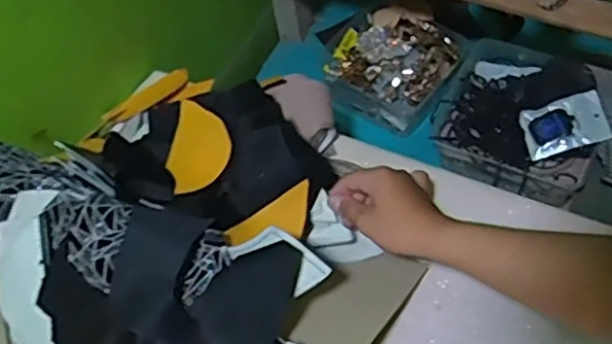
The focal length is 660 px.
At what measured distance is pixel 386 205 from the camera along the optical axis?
54.0 centimetres

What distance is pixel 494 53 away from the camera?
2.933 feet

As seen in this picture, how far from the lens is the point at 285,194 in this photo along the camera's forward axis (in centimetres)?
59.7

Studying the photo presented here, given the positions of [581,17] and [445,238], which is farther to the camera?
[581,17]

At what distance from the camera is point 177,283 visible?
1.652ft

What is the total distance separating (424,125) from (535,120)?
0.15 metres

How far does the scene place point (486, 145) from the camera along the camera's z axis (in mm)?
801

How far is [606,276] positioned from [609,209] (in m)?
0.38

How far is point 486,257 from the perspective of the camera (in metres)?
0.49

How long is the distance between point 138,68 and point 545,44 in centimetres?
51.4

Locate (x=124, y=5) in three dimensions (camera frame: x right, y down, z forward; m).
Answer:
(-0.189, -0.177, 0.733)

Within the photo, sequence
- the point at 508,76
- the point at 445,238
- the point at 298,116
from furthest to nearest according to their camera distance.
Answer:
the point at 508,76, the point at 298,116, the point at 445,238

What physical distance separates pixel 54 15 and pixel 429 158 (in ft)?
1.56

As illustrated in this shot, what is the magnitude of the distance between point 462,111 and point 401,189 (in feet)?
1.04

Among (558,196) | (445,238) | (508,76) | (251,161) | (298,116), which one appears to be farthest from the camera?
(508,76)

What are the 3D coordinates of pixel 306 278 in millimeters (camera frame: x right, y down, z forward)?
(2, 82, 513)

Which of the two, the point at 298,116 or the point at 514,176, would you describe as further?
the point at 514,176

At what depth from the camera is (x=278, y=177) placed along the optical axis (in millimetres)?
596

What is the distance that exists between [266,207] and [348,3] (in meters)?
0.53

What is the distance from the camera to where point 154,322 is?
491mm

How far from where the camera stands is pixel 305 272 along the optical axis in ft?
1.69

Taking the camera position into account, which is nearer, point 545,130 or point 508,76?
point 545,130

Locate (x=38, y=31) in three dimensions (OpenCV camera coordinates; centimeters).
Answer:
(-24.0, -12.8, 63.8)
